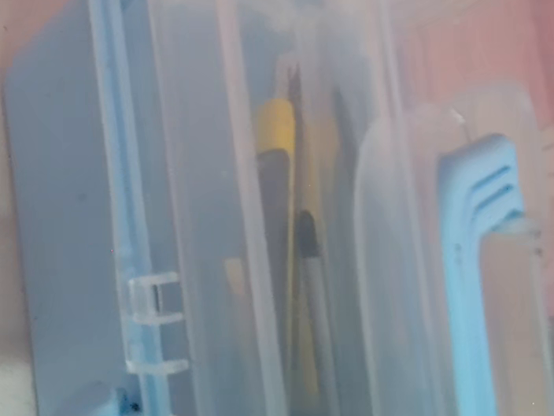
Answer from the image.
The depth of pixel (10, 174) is 168 millimetres.
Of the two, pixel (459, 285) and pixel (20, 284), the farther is pixel (20, 284).
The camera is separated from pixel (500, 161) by 139 millimetres.
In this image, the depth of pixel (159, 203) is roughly 122 millimetres.
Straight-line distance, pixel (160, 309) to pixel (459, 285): 58 millimetres.
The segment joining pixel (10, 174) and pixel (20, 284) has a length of 37 millimetres.
